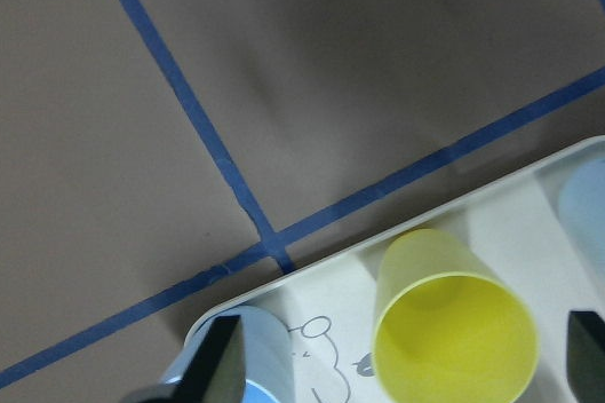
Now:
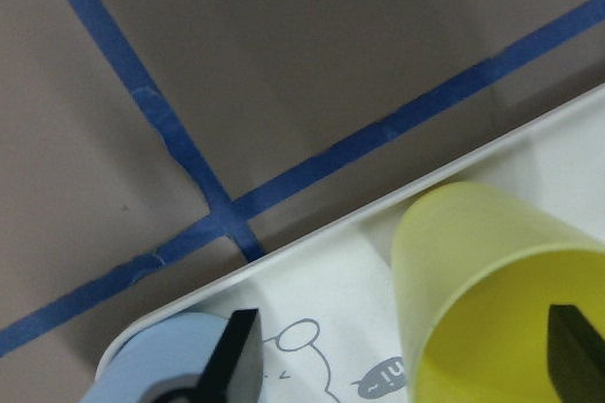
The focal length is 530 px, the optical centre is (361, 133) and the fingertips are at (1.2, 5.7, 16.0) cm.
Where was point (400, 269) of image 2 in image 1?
[377, 284]
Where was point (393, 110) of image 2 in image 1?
[382, 179]
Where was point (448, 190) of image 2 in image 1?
[417, 234]
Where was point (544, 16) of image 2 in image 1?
[485, 120]
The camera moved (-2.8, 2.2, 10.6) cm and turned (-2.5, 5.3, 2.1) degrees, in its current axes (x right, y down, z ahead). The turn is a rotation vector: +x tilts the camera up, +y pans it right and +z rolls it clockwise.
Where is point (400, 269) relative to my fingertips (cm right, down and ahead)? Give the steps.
In image 1: (377, 284)
Lens distortion: small
With the camera's turn undone = (377, 284) rotated by (2.5, -5.3, -2.1) degrees = (333, 260)
Parallax in x = 333 − 400 = -67 px
Pixels from centre = 333 − 361 = -28 px
Depth = (focal length × move right − pixels from centre × move ahead) / parallax = (530 × (-2.8) − (-28) × 10.6) / (-67) = (-1484 − (-296.8)) / (-67) = -1187.2 / (-67) = 17.7 cm
Right of the camera = (x − centre x) × depth / focal length = (400 − 361) × 17.7 / 530 = 1.3 cm
Down from the camera = (y − centre y) × depth / focal length = (269 − 133) × 17.7 / 530 = 4.5 cm
Offset = (right, down, depth) − fingertips = (1.3, 4.5, 17.7) − (1.2, 5.7, 16.0) = (0.1, -1.2, 1.7) cm
Between the fingers? no
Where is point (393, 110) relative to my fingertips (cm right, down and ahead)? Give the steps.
In image 1: (382, 179)
Lens distortion: small
With the camera's turn undone = (382, 179) rotated by (2.5, -5.3, -2.1) degrees = (334, 156)
Parallax in x = 334 − 393 = -59 px
Pixels from centre = 334 − 361 = -27 px
Depth = (focal length × move right − pixels from centre × move ahead) / parallax = (530 × (-2.8) − (-27) × 10.6) / (-59) = (-1484 − (-286.2)) / (-59) = -1197.8 / (-59) = 20.3 cm
Right of the camera = (x − centre x) × depth / focal length = (393 − 361) × 20.3 / 530 = 1.2 cm
Down from the camera = (y − centre y) × depth / focal length = (110 − 133) × 20.3 / 530 = -0.9 cm
Offset = (right, down, depth) − fingertips = (1.2, -0.9, 20.3) − (1.2, 5.7, 16.0) = (0.0, -6.6, 4.3) cm
Between the fingers? no
